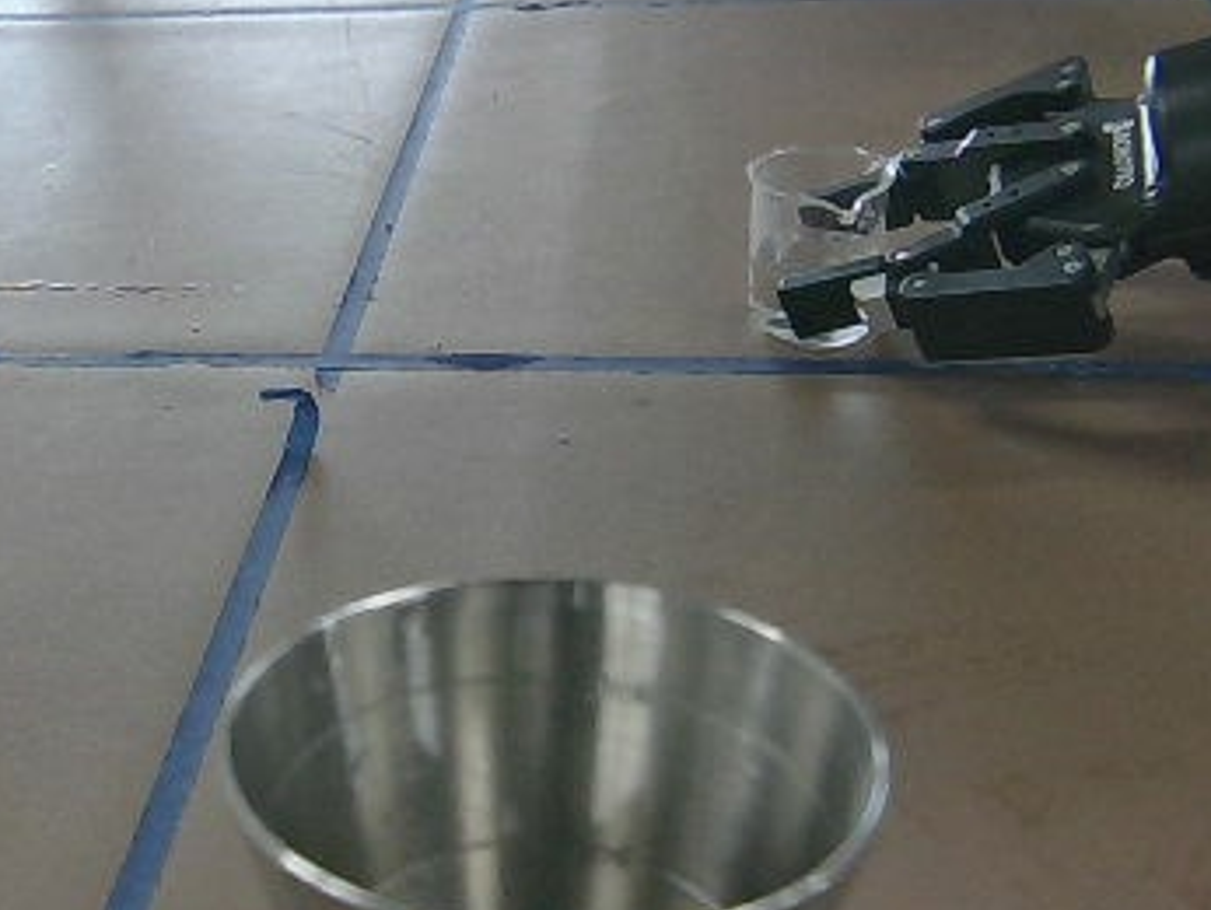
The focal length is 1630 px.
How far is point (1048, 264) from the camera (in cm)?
49.2
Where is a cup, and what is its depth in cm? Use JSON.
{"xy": [813, 197], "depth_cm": 55.6}
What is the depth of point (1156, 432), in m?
0.51
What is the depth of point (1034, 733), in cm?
40.7
